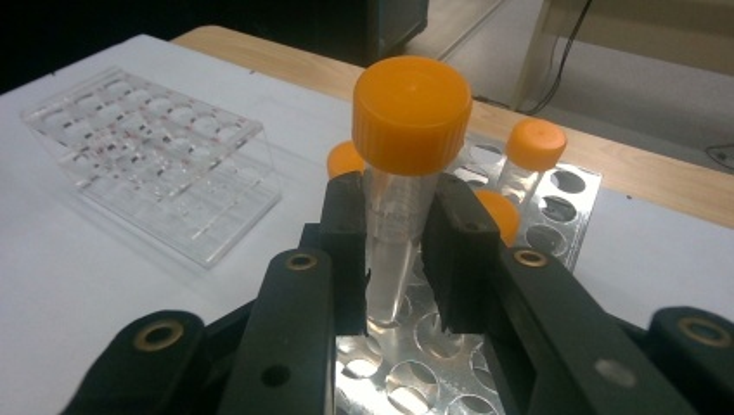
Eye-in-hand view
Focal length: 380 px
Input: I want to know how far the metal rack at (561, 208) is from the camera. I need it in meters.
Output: 0.193 m.
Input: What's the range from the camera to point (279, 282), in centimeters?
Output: 6.7 cm.
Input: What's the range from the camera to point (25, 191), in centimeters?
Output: 30.9 cm.
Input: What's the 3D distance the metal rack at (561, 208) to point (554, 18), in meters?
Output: 1.369 m.
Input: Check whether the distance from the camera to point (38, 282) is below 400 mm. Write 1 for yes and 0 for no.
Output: 1
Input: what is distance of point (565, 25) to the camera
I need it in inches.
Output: 49.3 in.
